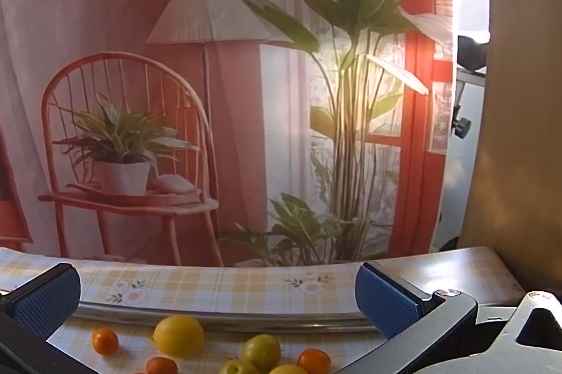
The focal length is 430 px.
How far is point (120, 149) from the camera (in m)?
0.942
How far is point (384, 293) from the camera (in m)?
0.111
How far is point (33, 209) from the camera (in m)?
1.064
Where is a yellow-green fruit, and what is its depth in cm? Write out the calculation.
Position in the image: (179, 334)
Endpoints: (151, 336), (204, 336)
Size in the image = 204 − 151 = 53 px
Physical size ≈ 6.5 cm
Depth = focal length × physical size ÷ size in the image = 430 × 6.5 ÷ 53 = 52.7 cm
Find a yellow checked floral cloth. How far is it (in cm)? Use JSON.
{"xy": [311, 290], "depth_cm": 60.5}
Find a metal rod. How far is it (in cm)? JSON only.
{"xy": [90, 311], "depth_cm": 56.4}
